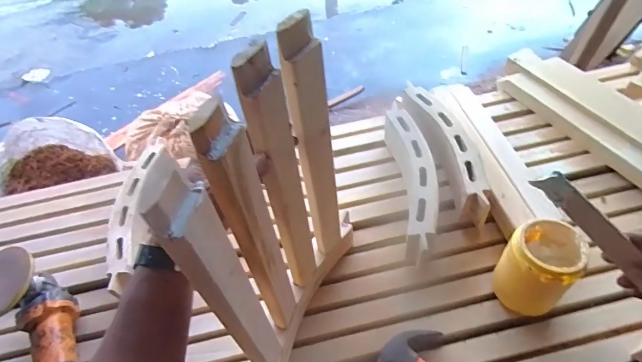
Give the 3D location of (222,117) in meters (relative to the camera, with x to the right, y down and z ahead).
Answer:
(-0.073, -0.047, 0.283)

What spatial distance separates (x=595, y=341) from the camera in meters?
0.57

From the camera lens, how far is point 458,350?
1.892 feet

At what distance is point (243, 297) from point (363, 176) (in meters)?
0.47

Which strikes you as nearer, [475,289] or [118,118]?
[475,289]

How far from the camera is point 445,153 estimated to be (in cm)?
72.3

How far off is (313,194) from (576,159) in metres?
0.61

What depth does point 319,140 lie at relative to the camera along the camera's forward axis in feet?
1.46

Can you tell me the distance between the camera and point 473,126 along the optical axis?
0.76 m

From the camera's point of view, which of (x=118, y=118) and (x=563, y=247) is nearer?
(x=563, y=247)

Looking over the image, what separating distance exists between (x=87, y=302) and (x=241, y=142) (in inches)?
22.69

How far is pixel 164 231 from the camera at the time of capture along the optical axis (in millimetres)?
234

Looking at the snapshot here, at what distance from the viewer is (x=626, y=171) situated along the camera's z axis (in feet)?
2.36

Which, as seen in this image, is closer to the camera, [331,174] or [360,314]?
[331,174]

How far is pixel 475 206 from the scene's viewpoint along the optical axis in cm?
64.3

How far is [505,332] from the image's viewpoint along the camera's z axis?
1.933ft

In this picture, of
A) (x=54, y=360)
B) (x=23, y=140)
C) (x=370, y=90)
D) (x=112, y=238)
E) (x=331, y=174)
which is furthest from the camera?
(x=370, y=90)

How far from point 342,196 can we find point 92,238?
0.54 m

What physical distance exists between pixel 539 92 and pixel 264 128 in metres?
0.76

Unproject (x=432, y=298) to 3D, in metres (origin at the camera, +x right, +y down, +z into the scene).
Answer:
(0.181, 0.190, 0.620)

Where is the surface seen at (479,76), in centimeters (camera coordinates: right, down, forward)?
(101.3, -66.8, 244.2)

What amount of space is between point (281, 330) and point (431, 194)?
321mm

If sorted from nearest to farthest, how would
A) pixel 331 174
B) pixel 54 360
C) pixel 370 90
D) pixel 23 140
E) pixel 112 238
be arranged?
pixel 331 174 → pixel 54 360 → pixel 112 238 → pixel 23 140 → pixel 370 90
